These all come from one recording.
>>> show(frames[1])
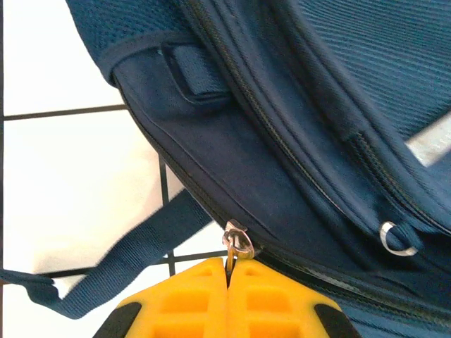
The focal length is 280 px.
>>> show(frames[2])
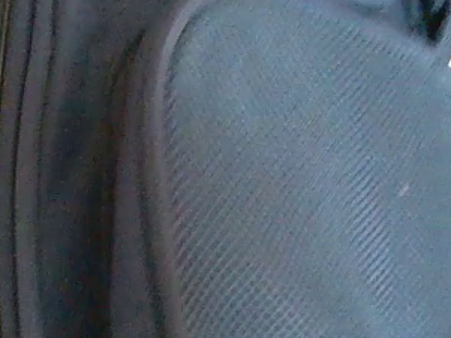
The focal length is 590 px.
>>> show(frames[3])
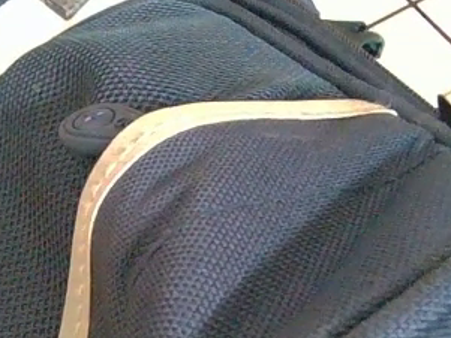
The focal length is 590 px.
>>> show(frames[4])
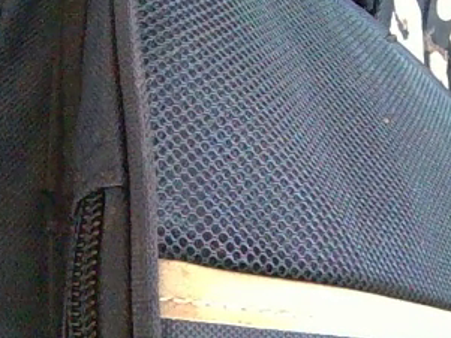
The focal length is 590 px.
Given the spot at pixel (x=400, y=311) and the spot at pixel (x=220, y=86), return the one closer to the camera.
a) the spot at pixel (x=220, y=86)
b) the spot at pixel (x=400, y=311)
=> a) the spot at pixel (x=220, y=86)
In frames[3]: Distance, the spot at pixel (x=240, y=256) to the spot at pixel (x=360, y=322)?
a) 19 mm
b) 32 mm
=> a) 19 mm
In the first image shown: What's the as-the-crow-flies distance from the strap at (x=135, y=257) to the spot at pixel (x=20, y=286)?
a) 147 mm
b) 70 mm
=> b) 70 mm
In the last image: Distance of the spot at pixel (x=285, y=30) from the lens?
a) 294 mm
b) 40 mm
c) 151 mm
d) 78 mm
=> c) 151 mm
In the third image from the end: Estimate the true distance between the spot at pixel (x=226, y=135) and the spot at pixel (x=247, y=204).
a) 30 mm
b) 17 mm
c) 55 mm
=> b) 17 mm
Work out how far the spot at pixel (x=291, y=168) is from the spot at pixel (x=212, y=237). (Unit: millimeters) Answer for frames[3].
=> 18 mm
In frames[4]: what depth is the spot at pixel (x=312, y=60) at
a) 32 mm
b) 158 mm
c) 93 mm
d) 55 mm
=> b) 158 mm
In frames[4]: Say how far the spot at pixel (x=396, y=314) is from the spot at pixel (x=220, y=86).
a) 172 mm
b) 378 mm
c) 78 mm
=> c) 78 mm
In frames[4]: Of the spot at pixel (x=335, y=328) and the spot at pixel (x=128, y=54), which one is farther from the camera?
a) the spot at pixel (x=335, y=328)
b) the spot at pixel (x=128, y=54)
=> a) the spot at pixel (x=335, y=328)
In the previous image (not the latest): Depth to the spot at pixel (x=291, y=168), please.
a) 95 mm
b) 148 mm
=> a) 95 mm
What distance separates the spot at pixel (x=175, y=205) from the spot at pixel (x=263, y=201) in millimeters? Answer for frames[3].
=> 13 mm
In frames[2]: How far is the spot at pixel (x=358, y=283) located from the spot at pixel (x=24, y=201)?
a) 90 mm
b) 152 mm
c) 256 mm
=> a) 90 mm
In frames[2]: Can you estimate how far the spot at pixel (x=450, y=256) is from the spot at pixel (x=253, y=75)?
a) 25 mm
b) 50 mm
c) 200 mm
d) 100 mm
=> d) 100 mm
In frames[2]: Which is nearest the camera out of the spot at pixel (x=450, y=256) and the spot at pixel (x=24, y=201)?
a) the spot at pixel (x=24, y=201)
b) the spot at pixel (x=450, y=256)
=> a) the spot at pixel (x=24, y=201)
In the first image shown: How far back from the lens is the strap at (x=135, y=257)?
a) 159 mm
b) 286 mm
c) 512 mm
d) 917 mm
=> a) 159 mm
